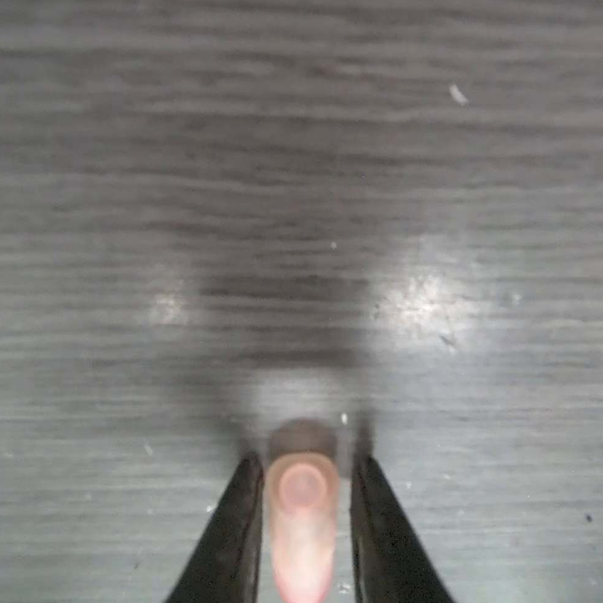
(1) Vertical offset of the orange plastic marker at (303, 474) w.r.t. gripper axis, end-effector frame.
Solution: up 0.3 in
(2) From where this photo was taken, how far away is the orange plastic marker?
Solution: 3.5 in
